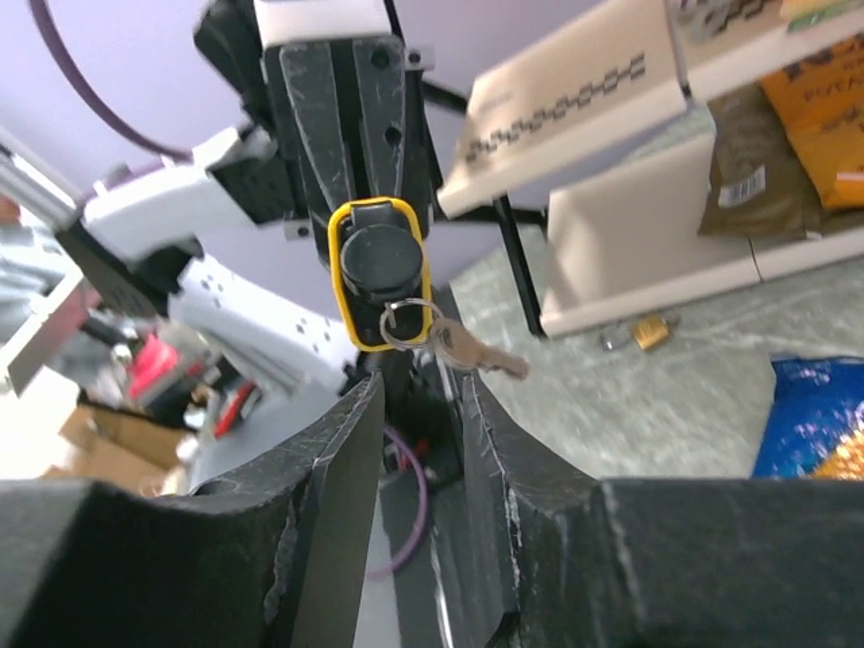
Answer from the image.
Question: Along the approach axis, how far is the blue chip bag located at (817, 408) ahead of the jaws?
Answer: 11.6 cm

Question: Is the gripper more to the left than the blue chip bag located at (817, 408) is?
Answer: Yes

